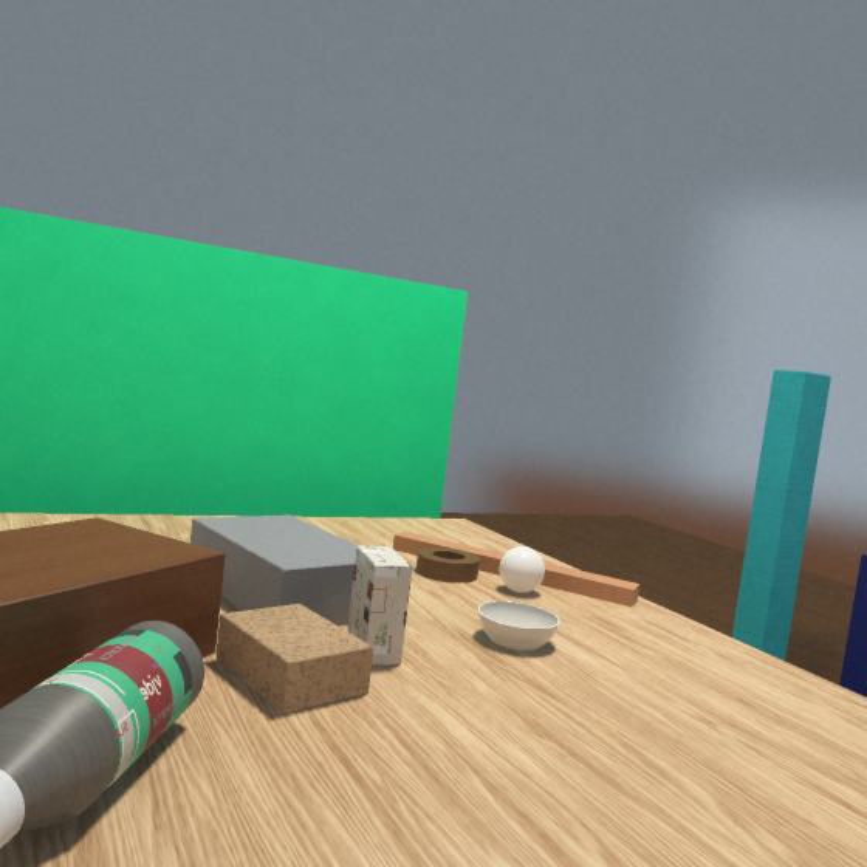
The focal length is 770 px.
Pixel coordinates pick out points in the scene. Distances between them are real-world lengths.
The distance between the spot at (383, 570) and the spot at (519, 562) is 23.6 cm.
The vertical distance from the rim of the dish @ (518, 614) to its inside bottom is 1.9 cm.
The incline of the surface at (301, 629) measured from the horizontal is 0 degrees.
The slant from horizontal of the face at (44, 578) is 0 degrees.
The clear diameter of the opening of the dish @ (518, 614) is 6.0 cm.
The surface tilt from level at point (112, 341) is 90 degrees.
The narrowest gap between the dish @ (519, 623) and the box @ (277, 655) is 13.0 cm.
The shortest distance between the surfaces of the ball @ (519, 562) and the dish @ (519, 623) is 8.6 cm.
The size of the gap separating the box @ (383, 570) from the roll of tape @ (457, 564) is 17.6 cm.
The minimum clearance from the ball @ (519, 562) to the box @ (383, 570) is 18.4 cm.
